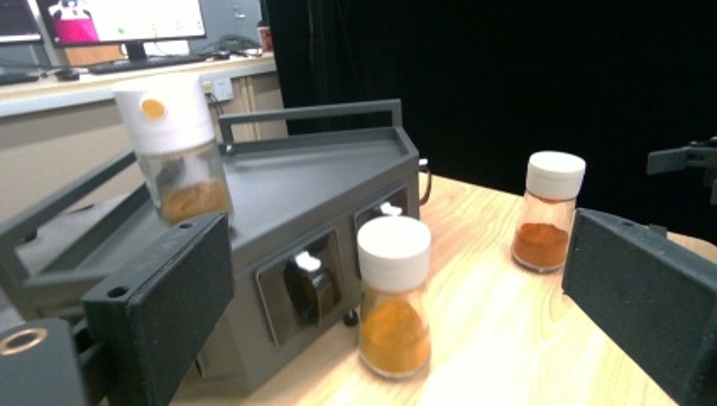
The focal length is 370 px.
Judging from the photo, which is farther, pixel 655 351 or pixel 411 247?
pixel 411 247

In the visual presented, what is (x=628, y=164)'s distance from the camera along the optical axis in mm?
996

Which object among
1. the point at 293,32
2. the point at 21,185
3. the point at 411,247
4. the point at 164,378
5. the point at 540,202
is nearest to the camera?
the point at 164,378

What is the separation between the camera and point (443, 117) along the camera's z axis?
4.635 ft

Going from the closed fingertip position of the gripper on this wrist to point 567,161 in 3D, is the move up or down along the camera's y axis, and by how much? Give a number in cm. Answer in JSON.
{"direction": "up", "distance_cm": 5.7}

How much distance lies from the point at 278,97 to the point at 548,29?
1.292 meters

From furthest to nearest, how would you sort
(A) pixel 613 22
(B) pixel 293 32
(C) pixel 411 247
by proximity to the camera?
(B) pixel 293 32, (A) pixel 613 22, (C) pixel 411 247

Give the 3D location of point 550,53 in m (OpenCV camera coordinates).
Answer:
(0.551, -0.434, 1.053)

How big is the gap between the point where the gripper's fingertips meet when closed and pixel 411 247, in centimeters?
17.7

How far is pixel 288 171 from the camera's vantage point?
0.455 m

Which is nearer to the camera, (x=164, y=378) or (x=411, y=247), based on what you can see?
(x=164, y=378)

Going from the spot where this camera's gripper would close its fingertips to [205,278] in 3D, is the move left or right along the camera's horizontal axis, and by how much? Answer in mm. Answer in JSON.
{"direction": "left", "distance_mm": 45}

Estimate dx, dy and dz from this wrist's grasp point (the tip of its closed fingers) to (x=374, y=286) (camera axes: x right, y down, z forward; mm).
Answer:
(3, 59, 184)

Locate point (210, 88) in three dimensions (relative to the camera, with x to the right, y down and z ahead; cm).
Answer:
(-65.9, -51.2, 162.8)

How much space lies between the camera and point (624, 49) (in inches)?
36.27

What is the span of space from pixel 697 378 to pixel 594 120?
116.2 centimetres

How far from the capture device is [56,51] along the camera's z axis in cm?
152.8

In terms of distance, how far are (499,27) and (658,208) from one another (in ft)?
2.257

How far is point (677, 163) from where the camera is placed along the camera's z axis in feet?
1.475

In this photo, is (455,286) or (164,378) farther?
(455,286)

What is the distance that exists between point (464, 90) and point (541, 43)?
296 mm

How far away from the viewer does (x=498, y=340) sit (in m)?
0.386

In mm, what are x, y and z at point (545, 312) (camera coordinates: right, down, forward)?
(214, 124, 421)

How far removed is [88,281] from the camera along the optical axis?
253 mm

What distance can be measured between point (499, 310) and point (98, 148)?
1.529 metres

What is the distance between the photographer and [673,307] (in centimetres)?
7.0

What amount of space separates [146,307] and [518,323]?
421 millimetres
